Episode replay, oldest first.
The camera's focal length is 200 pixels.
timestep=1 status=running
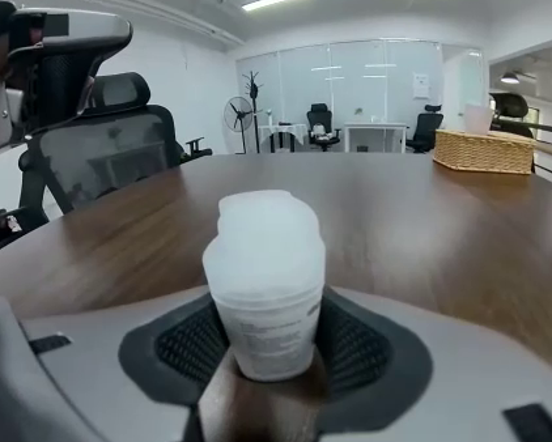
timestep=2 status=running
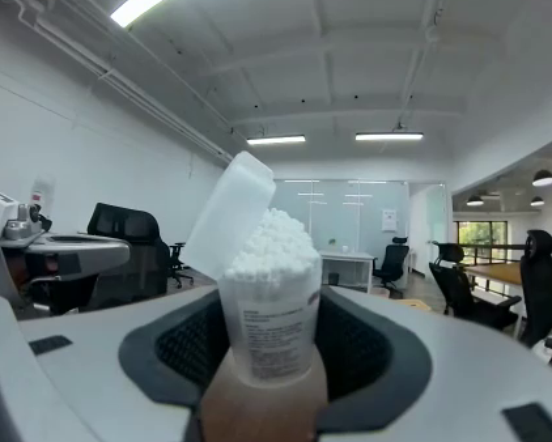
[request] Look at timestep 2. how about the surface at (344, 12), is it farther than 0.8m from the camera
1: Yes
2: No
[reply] 1
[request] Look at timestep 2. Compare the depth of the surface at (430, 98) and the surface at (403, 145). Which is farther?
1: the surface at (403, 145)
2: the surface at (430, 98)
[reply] 1
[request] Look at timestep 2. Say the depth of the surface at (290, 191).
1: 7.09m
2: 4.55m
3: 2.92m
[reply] 2
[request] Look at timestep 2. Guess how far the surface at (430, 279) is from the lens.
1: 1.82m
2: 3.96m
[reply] 2
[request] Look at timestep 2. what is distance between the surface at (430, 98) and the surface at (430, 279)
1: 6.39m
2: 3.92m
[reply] 2
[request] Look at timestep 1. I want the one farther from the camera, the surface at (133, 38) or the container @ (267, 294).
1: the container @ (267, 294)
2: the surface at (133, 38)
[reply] 2
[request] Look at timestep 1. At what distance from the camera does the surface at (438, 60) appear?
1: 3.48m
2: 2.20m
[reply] 2
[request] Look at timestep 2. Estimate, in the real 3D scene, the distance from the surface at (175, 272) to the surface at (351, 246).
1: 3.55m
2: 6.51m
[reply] 1
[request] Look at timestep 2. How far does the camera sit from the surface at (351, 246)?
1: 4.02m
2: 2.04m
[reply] 1
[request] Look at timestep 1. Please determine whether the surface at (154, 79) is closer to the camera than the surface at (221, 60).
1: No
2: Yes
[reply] 2
